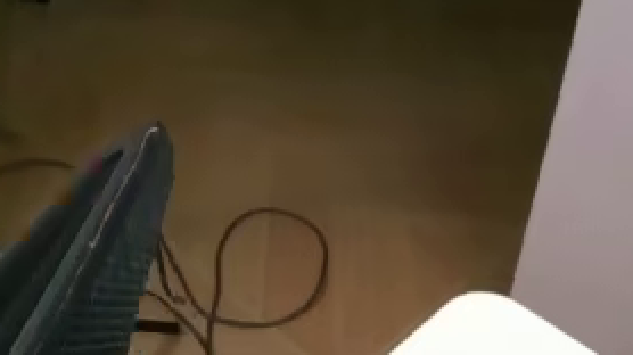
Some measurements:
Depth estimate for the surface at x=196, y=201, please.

The depth of the surface at x=196, y=201 is 5.4 feet.

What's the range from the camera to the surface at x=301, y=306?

From the lens, the surface at x=301, y=306 is about 4.6 feet away.

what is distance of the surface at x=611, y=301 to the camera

Relative to the camera, the surface at x=611, y=301 sits at a depth of 3.9 feet.

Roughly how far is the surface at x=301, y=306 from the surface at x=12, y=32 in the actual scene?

The Euclidean distance from the surface at x=301, y=306 to the surface at x=12, y=32 measures 4.5 feet.

